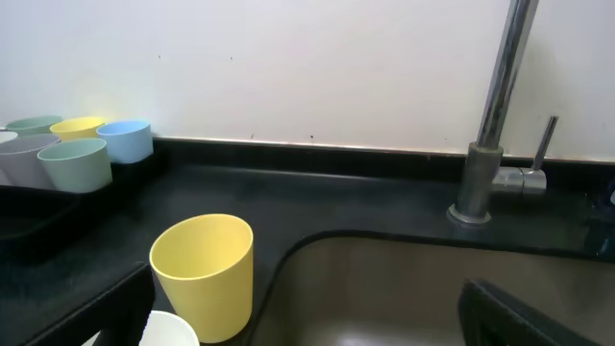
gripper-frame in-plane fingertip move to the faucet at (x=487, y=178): 20 centimeters right, then 9 centimeters down.
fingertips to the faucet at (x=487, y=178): 32 centimeters.
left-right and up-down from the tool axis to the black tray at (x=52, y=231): 28 centimeters left, then 14 centimeters down.
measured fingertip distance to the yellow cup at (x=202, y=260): 20 centimeters.
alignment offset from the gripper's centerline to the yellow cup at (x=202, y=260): 9 centimeters left, then 12 centimeters down.
